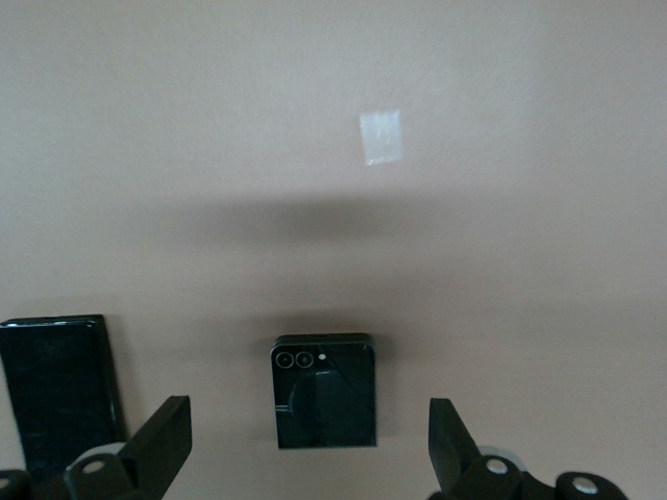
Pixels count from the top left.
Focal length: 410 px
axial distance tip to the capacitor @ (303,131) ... Not visible
